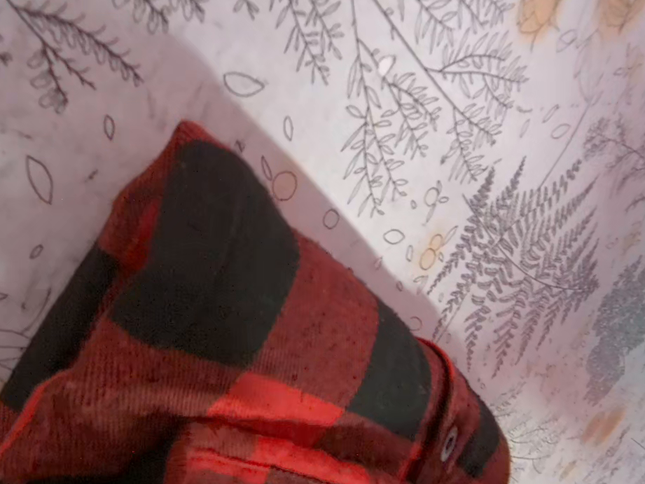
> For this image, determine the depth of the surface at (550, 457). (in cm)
Somewhere near 38.3 cm.
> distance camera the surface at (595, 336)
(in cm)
The camera is 33.9 cm from the surface at (595, 336).
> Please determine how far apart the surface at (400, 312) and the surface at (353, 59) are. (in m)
About 0.093 m apart.
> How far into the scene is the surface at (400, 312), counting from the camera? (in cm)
It's 18.7 cm away.
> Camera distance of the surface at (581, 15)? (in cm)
About 19.1 cm.
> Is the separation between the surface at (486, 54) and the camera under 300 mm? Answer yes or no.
Yes
